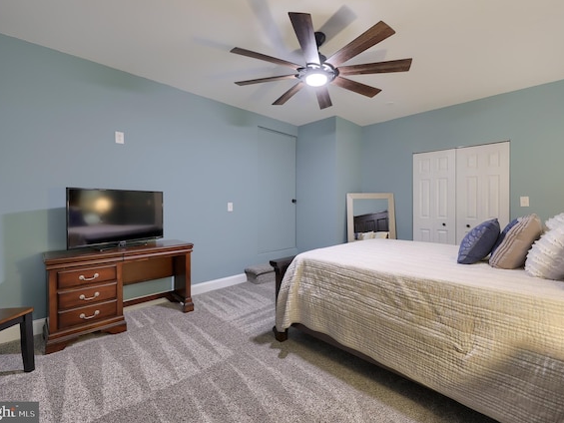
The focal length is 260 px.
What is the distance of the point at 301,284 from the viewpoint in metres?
2.11

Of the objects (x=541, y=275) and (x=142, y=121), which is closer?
(x=541, y=275)

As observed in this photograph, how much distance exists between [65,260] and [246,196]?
2.33 m

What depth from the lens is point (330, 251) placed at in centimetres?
232

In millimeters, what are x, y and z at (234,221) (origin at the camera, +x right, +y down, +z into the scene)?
(-715, 158, 3903)

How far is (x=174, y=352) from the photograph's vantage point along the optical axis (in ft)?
6.85

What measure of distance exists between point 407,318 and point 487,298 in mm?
426

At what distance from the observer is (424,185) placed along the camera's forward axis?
13.0 ft

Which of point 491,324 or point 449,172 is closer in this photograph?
point 491,324

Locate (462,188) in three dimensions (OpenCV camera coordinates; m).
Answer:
(2.61, -0.34, 3.62)

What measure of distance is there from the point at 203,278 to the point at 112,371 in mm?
1700

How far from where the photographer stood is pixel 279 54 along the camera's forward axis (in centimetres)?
244

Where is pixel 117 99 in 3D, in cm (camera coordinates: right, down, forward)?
(-180, -123, 287)

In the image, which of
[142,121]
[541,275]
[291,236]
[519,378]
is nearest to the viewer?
[519,378]

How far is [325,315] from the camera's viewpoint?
1932 mm

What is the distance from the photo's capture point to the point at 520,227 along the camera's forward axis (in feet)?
5.55

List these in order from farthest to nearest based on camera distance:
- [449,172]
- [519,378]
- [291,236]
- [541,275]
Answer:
[291,236] → [449,172] → [541,275] → [519,378]

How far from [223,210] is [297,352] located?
2.29 m

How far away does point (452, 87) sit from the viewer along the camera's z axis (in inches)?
121

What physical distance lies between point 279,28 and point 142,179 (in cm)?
218

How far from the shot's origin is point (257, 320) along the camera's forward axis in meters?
2.64

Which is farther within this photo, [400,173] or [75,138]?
[400,173]

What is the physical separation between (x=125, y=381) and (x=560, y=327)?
8.05 feet
